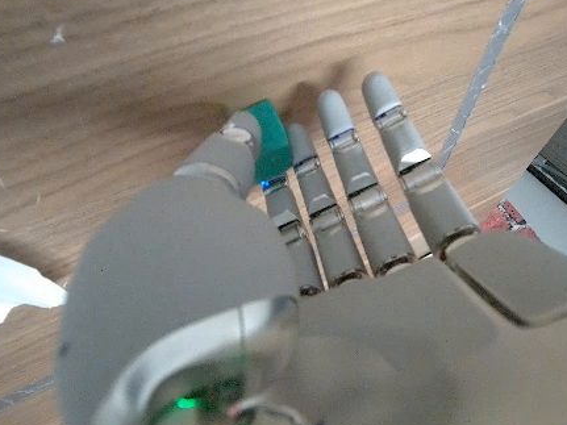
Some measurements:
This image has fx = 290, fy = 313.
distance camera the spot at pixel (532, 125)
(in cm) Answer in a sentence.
From the lens, the spot at pixel (532, 125) is about 30.8 centimeters away.
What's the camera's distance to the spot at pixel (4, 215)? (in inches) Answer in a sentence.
Looking through the camera, the spot at pixel (4, 215) is about 5.8 inches away.
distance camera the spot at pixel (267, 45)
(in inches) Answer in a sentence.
The camera is separated from the spot at pixel (267, 45) by 5.4 inches.
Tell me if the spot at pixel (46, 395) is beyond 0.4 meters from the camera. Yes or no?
No
